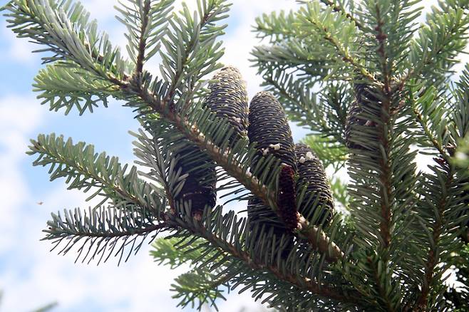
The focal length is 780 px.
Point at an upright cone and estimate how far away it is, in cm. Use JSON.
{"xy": [283, 150], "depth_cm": 68.9}
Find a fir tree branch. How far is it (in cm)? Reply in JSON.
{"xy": [239, 174], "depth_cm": 66.8}
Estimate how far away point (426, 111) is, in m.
0.689
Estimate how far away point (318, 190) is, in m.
0.706
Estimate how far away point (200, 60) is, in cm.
64.3
